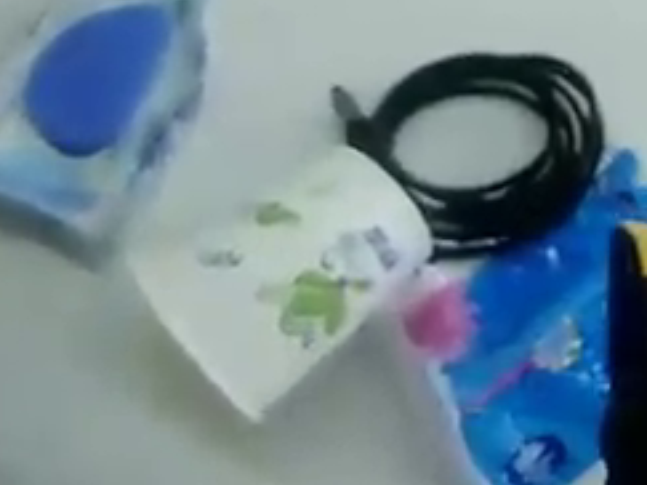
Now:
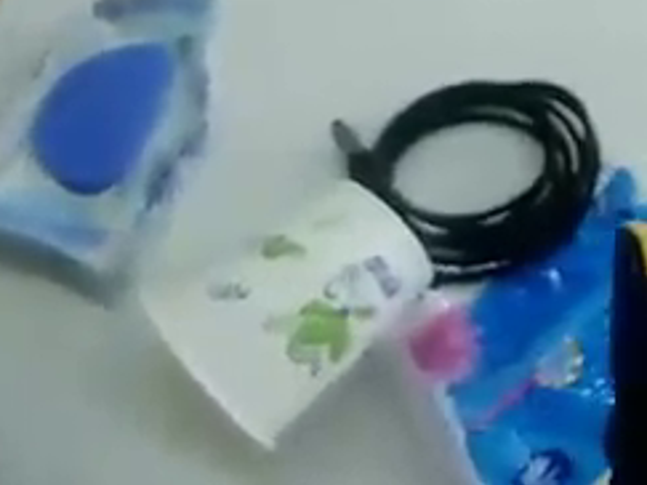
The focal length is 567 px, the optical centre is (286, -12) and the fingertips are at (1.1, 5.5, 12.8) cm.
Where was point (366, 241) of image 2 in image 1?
[363, 209]
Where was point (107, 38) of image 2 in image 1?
out of view
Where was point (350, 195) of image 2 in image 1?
[347, 161]
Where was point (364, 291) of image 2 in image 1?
[362, 262]
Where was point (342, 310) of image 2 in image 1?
[338, 281]
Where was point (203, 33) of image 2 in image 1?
out of view
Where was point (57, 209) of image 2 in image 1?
[47, 171]
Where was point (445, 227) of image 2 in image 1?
[445, 200]
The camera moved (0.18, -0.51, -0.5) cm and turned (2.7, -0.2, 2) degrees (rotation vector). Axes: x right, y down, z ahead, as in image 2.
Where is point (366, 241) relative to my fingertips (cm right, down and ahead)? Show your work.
In image 1: (363, 209)
Lens distortion: too large to triangulate
Estimated depth: about 15.9 cm
Right of the camera: about 2.4 cm
Down from the camera: about 7.7 cm
Offset = (right, down, depth) - fingertips = (2.4, 7.7, 15.9) - (1.1, 5.5, 12.8) = (1.3, 2.2, 3.1) cm
Between the fingers? no
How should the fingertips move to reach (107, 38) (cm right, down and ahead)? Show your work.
In image 1: out of view, so can't triangulate
Estimated depth: about 36.1 cm
Right of the camera: about -11.8 cm
Down from the camera: about 3.3 cm
Offset = (right, down, depth) - fingertips = (-11.8, 3.3, 36.1) - (1.1, 5.5, 12.8) = (-12.9, -2.2, 23.3) cm
Between the fingers? no
